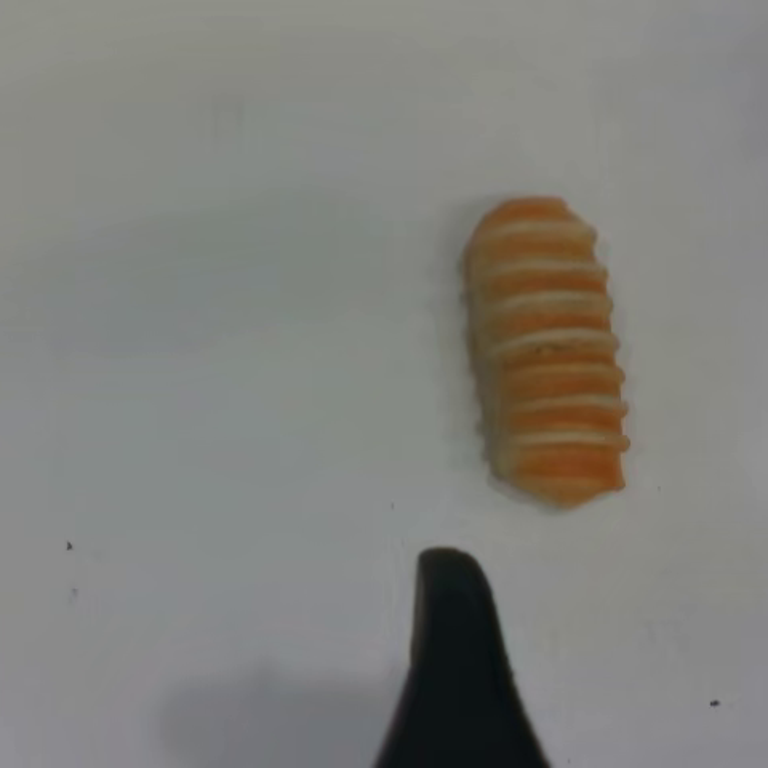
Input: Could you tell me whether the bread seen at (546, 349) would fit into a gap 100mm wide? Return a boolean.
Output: true
